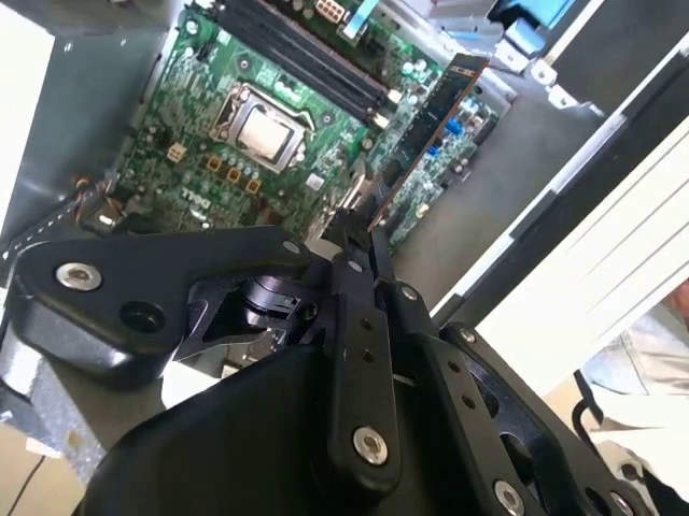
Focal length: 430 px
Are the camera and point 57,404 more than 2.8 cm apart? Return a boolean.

True

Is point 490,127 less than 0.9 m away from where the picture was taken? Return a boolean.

True

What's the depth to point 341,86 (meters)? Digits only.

0.329

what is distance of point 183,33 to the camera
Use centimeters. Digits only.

31.4

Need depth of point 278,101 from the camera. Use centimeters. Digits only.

33.8

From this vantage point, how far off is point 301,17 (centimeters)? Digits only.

30.4

